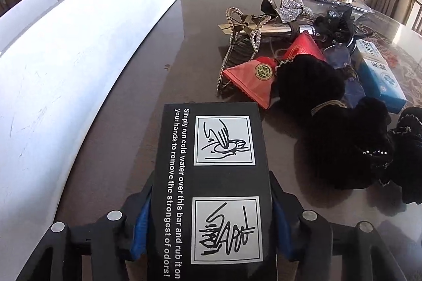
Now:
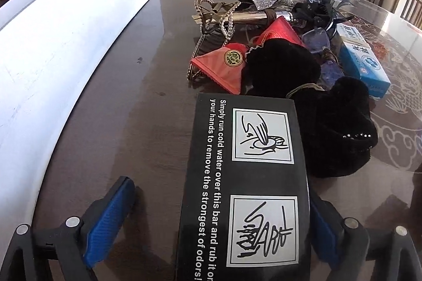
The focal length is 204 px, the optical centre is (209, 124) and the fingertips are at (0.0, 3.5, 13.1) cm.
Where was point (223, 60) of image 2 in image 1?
[254, 73]
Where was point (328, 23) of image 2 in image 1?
[348, 40]
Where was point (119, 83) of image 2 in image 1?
[147, 89]
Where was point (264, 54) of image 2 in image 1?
[293, 70]
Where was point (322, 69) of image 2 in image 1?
[345, 86]
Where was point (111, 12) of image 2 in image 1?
[137, 17]
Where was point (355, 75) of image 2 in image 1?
[375, 93]
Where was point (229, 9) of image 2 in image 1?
[260, 22]
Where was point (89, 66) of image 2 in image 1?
[114, 71]
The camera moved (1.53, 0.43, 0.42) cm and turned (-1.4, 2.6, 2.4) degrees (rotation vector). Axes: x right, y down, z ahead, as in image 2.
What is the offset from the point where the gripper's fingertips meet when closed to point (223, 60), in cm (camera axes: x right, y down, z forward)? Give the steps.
In image 1: (254, 73)
Lens distortion: small
Corrected for the turn = (254, 73) rotated by (1.4, -2.6, -2.4) degrees = (242, 66)
Parallax in x = 242 - 223 = 19 px
Pixels from centre = 242 - 209 = 33 px
Depth = (focal length * move right - pixels from centre * move ahead) / parallax = (204 * 1.53 - 33 * 0.42) / 19 = (312.12 - 13.86) / 19 = 298.26 / 19 = 15.7 cm
Right of the camera ~ 1.1 cm
Down from the camera ~ -5.1 cm
From the fingertips = (right, down, depth) - fingertips = (1.1, -5.1, 15.7) - (0.0, 3.5, 13.1) = (1.1, -8.6, 2.6) cm
Is that point where the fingertips would close? no
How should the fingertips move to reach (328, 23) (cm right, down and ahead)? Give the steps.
In image 1: (348, 40)
Lens distortion: too large to triangulate
Depth by eye ~ 18.5 cm
Right of the camera ~ 13.6 cm
Down from the camera ~ -11.5 cm
From the fingertips = (right, down, depth) - fingertips = (13.6, -11.5, 18.5) - (0.0, 3.5, 13.1) = (13.6, -15.0, 5.4) cm
Is that point where the fingertips would close? no
